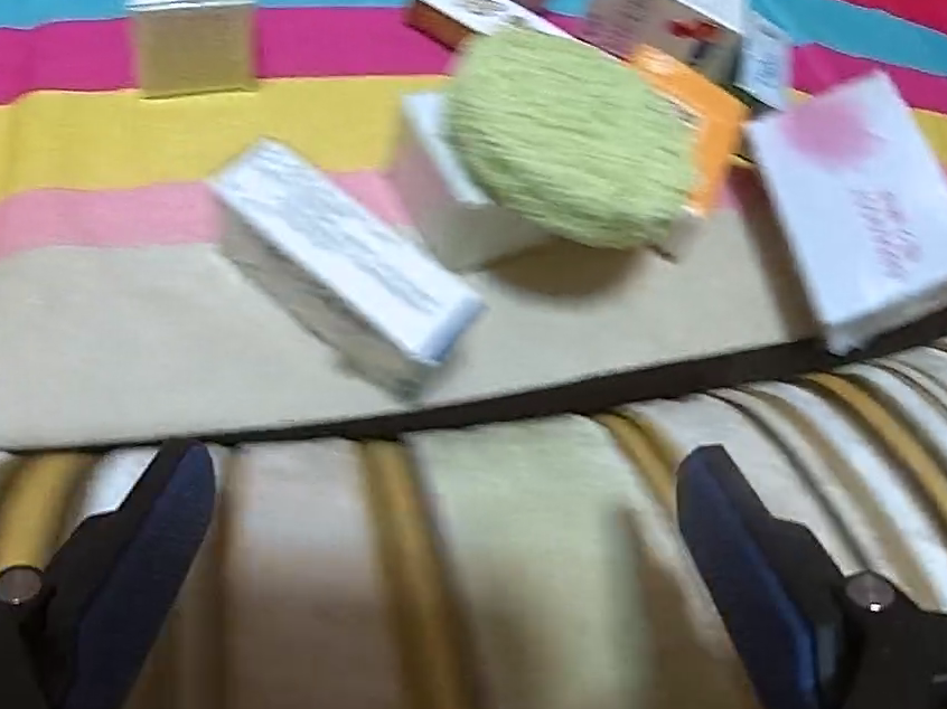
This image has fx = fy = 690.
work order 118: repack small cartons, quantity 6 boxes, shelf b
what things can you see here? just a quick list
several small boxes, a rounded textured item, striped fabric, gripper fingers
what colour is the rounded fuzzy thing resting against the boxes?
it's light green.
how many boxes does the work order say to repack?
6 boxes
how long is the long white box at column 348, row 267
8 cm or so.
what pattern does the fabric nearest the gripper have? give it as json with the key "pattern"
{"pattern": "stripes"}
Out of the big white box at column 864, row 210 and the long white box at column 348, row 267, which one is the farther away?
The big white box, I'd say.
